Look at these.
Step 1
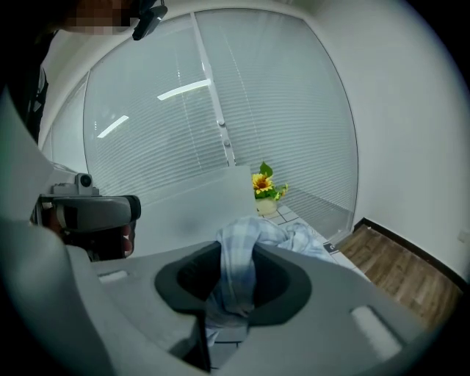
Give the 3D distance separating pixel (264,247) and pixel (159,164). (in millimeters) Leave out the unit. 671
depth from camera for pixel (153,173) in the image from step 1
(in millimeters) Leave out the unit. 550
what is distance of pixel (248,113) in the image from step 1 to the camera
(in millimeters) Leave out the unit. 522
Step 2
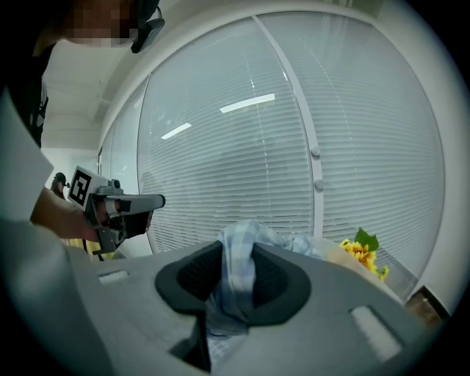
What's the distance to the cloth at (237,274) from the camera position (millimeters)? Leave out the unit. 84
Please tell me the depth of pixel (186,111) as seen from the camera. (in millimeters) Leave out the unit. 504
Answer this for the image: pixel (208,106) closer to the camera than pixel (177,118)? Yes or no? Yes.
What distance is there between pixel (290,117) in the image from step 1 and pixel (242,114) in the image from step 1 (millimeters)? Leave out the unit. 289
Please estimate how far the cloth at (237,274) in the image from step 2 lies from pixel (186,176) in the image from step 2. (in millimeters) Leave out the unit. 523
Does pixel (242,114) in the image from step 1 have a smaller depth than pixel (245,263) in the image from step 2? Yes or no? No.
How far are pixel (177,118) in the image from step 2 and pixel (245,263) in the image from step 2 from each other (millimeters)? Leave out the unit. 731
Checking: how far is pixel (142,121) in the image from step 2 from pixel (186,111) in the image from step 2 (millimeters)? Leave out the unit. 562
